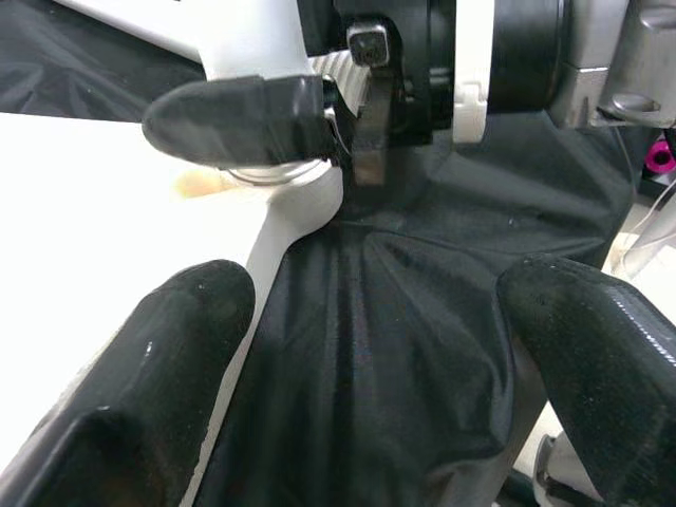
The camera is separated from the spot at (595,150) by 8.4 in.
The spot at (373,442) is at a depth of 5.4 in.
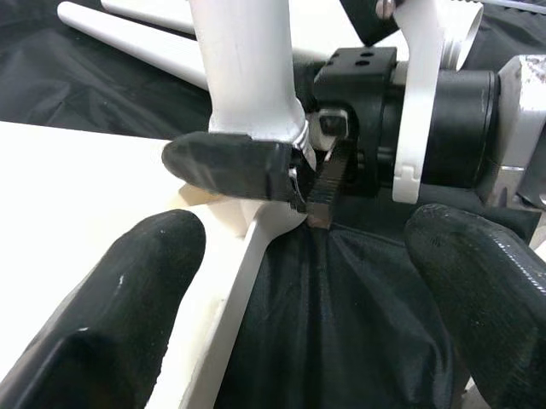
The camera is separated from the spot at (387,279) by 6.2 in.
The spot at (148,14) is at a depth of 14.9 in.
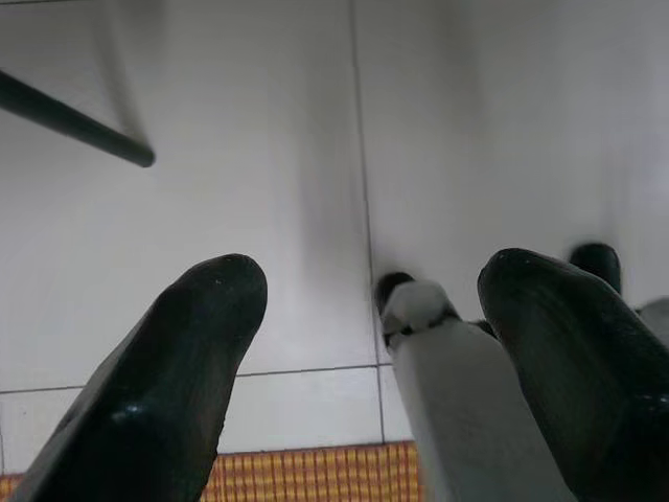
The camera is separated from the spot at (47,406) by 25.8 in.
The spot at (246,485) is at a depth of 26.2 in.
